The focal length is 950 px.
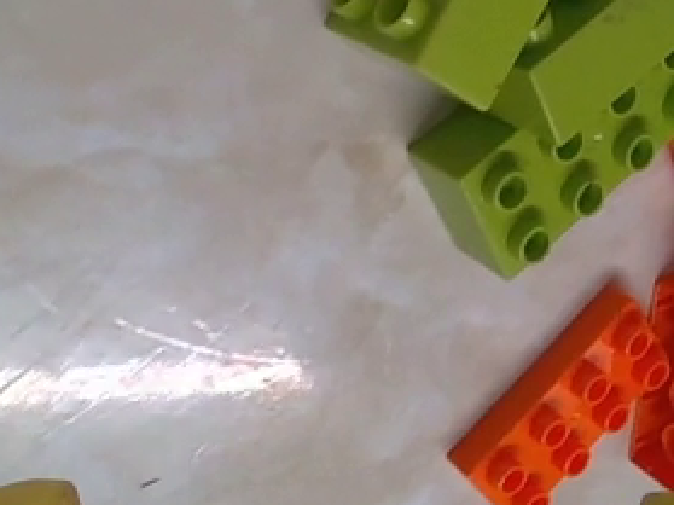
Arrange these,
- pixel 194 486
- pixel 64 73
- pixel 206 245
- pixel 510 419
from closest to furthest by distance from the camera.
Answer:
pixel 64 73 → pixel 206 245 → pixel 194 486 → pixel 510 419

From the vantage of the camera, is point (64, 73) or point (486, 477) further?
point (486, 477)

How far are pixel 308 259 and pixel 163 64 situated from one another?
5.5cm

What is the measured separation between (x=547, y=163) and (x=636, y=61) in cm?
2.8

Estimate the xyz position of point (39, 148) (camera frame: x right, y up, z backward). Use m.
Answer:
(-0.051, 0.018, -0.162)

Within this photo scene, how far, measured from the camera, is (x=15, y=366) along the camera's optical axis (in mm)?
177

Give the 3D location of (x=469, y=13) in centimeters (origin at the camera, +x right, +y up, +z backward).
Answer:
(2.2, 4.0, -15.6)

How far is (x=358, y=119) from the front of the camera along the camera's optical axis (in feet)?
0.63

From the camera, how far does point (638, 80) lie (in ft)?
0.65

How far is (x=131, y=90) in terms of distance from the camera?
0.17 m

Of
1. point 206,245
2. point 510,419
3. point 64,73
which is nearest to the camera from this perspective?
point 64,73

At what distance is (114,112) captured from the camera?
0.546 feet

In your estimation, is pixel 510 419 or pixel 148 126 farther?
pixel 510 419

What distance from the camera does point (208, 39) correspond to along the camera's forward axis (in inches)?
6.67

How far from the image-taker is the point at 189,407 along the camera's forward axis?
0.20 meters

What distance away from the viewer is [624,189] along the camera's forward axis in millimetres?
243

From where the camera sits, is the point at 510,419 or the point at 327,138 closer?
the point at 327,138

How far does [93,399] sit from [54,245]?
35mm

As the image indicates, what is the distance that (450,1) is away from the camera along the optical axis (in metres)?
0.15

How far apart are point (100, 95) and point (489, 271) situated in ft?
0.35

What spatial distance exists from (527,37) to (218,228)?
6.9 centimetres

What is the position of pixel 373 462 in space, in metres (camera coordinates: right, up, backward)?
(0.009, -0.051, -0.236)

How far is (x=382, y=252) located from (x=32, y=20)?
0.299 ft
